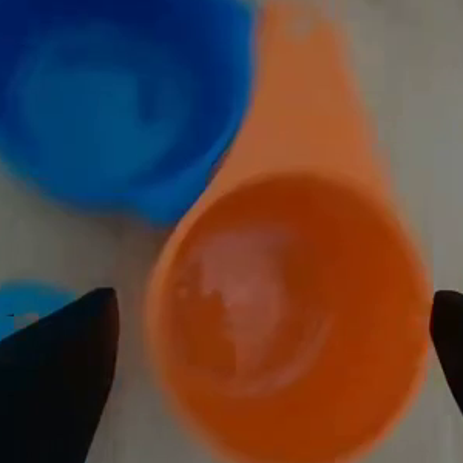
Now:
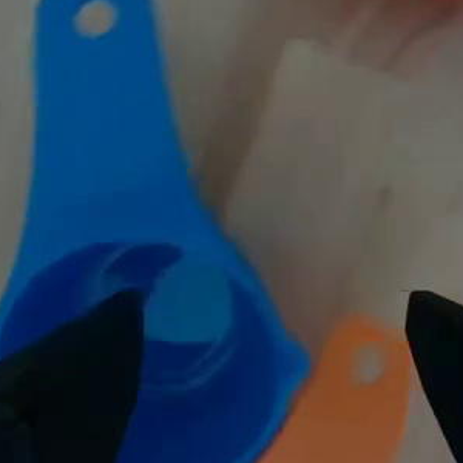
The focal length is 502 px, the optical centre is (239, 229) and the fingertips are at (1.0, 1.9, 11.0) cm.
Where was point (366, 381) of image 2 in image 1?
[304, 36]
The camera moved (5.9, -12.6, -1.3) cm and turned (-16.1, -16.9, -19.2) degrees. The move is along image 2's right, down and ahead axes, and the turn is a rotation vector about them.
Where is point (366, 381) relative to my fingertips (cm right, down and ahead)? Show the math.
Same point in image 1: (304, 36)
Lens distortion: small
Without the rotation = (304, 36) rotated by (16.1, 16.9, 19.2) degrees = (600, -113)
Parallax in y = -113 − 381 = -494 px
Pixels from centre = -113 − 229 = -342 px
Depth = (focal length × move down − pixels from centre × move ahead) ÷ parallax = (502 × (-12.6) − (-342) × (-1.3)) ÷ (-494) = (-6325.2 − 444.6) ÷ (-494) = -6769.8 ÷ (-494) = 13.7 cm
Right of the camera = (x − centre x) × depth ÷ focal length = (366 − 239) × 13.7 ÷ 502 = 3.5 cm
Down from the camera = (y − centre y) × depth ÷ focal length = (381 − 229) × 13.7 ÷ 502 = 4.1 cm
From the fingertips = (right, down, depth) − fingertips = (3.5, 4.1, 13.7) − (1.0, 1.9, 11.0) = (2.5, 2.2, 2.7) cm
Between the fingers? no
